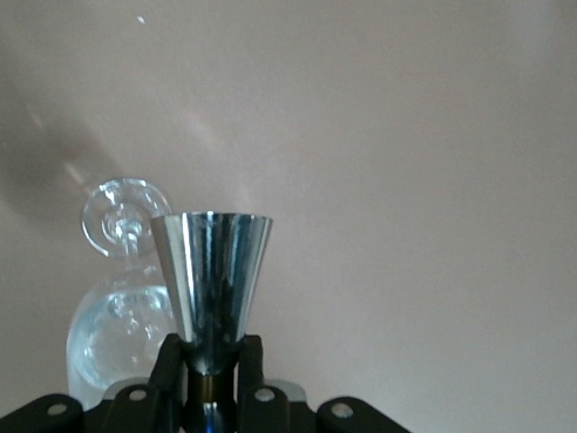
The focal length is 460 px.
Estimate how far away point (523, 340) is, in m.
0.59
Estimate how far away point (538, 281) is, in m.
0.54
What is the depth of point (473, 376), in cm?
59.1
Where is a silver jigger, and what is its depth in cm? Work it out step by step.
Pixel: (209, 250)
Endpoints: (211, 211), (211, 374)
Size in pixels = 374 − 211 = 163 px
Real size ≈ 4.9 cm
Depth = focal length × real size / size in pixels = 460 × 4.9 / 163 = 13.8 cm
